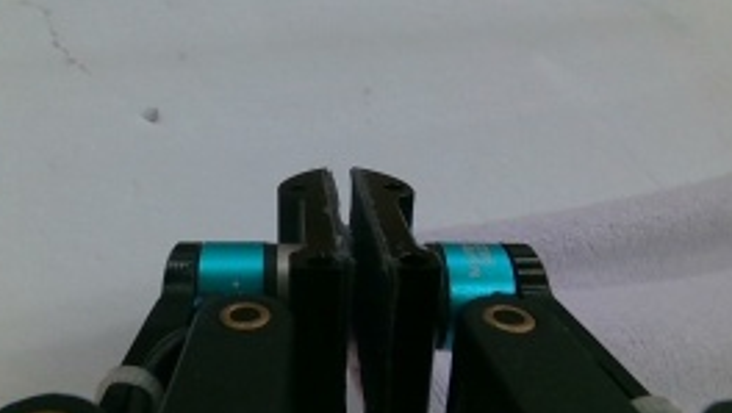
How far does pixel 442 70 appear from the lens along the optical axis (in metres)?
0.260

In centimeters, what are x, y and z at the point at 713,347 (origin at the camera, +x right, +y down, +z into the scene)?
(11.0, 4.5, 21.0)

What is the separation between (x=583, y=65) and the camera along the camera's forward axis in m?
0.305

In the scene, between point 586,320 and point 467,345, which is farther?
point 586,320

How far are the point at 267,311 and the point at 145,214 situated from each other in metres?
0.105

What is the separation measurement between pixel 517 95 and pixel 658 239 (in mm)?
79

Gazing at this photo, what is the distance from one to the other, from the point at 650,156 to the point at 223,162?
18.4cm

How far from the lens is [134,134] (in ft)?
0.585

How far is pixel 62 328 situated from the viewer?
0.134 metres

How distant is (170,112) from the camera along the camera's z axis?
189mm

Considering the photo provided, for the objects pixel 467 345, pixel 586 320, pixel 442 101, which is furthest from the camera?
pixel 442 101

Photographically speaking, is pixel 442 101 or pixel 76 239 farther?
pixel 442 101

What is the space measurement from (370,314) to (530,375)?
2.8 centimetres

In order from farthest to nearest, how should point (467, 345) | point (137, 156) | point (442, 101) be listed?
point (442, 101) > point (137, 156) > point (467, 345)

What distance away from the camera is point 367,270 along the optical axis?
88 millimetres

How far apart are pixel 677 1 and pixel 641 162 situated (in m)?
0.192

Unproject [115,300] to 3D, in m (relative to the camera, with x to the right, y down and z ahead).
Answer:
(-0.062, 0.024, 0.143)

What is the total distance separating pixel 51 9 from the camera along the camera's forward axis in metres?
0.200

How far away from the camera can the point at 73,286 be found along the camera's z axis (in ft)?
0.461

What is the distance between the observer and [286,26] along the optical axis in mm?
242

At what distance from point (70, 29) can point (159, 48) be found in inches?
1.23

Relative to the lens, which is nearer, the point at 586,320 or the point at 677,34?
the point at 586,320

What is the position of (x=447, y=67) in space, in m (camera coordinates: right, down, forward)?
(0.034, -0.059, 0.262)
